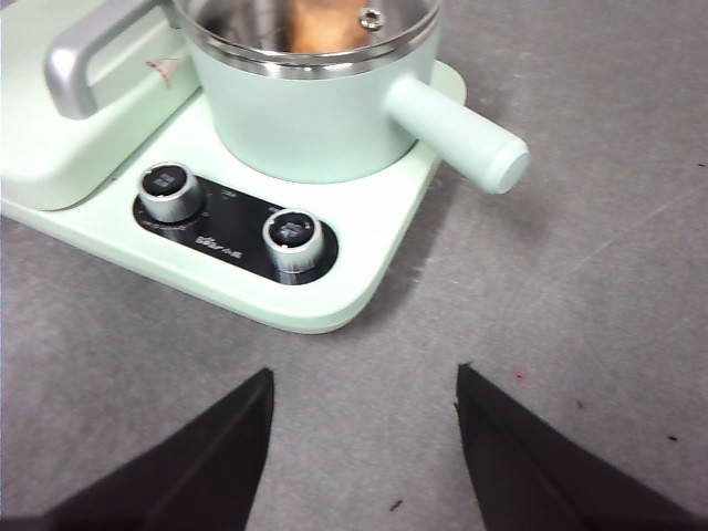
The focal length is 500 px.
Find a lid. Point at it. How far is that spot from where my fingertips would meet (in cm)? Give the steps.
Where the fingertips would meet: pixel (366, 383), depth ≈ 12.3 cm
Lid: pixel (345, 24), depth ≈ 29.1 cm
Ahead = object depth − fingertip depth = 29.1 − 12.3 = 16.8 cm
Right of the fingertips ≈ -1.1 cm
Down from the fingertips ≈ -16.8 cm
Straight-line distance = √(ahead² + right² + down²) = √(16.8² + (-1.1)² + (-16.8)²) = 23.8 cm
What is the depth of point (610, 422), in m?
0.293
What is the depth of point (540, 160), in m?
0.416
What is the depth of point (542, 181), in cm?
40.3
